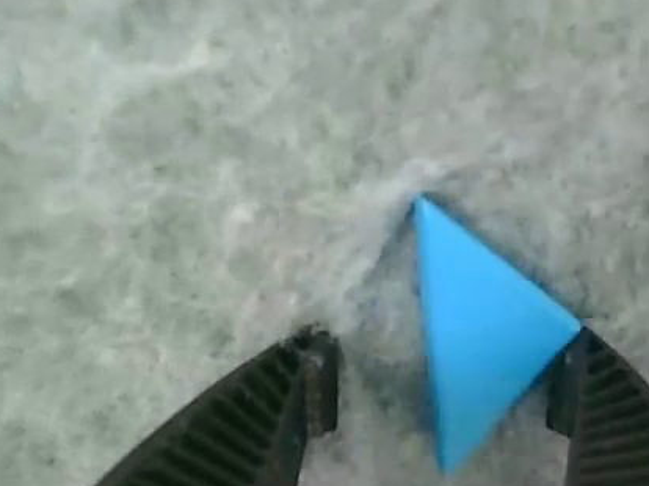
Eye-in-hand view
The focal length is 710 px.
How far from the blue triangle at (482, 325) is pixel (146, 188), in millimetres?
56 millimetres
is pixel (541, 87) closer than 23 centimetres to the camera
Yep
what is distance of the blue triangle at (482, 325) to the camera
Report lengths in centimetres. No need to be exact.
11 centimetres
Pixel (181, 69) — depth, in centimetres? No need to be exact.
10 centimetres
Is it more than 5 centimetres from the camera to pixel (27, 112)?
Yep
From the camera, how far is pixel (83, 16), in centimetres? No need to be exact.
10 centimetres
